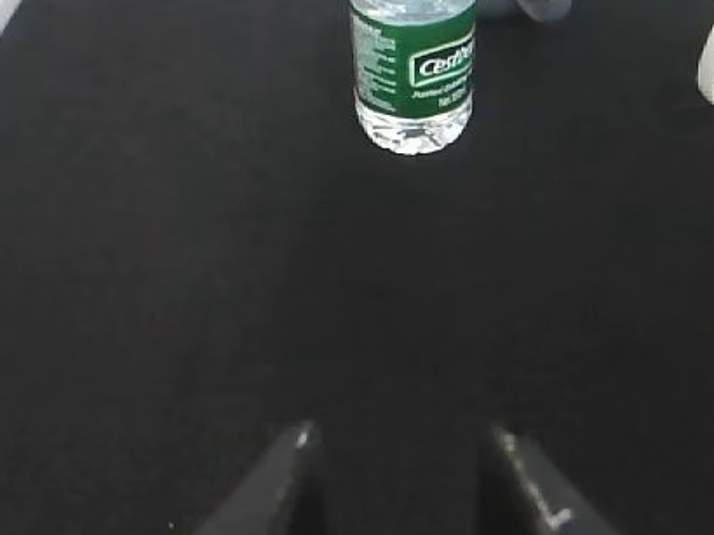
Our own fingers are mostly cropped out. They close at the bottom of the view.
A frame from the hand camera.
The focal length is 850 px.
Prompt: In the wrist view, how should the gripper be shifted to sit in line with the green label, in centimetres? Number only. Count right and up as positive.
Response: [1.1, 2.0]

Prompt: Looking down the gripper's axis, how far ahead of the tips is the green label, in centimetres? Number only.
Response: 27.9

